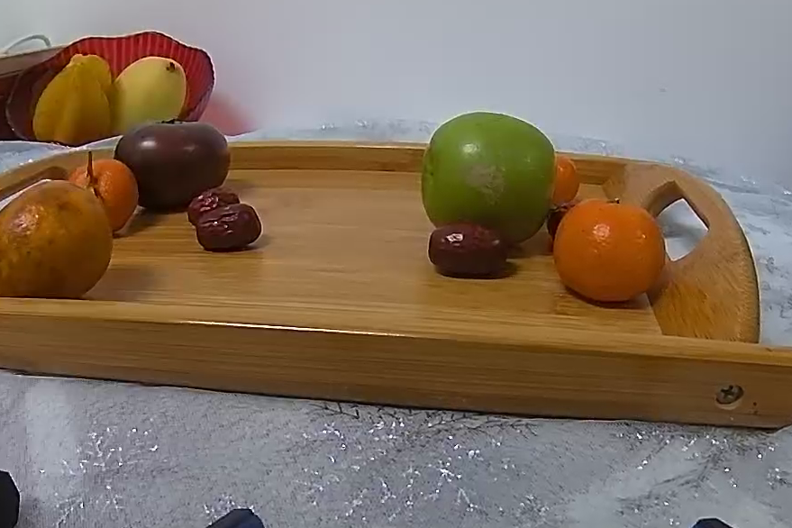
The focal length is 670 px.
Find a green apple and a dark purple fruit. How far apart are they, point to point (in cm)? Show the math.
Green apple: pixel (487, 168), depth ≈ 25.3 cm
Dark purple fruit: pixel (463, 250), depth ≈ 25.2 cm
Offset across the image ≈ 3.4 cm
Depth offset = 25.3 - 25.2 = 0.1 cm
Distance = √(offset across the image² + depth offset²) = √(3.4² + 0.1²) = 3.4 cm
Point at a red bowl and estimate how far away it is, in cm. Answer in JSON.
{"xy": [122, 50], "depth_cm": 62.0}
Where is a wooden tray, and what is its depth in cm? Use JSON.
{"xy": [182, 311], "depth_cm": 18.5}
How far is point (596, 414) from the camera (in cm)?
19.1
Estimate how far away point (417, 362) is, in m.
0.18
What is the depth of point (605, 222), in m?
0.23
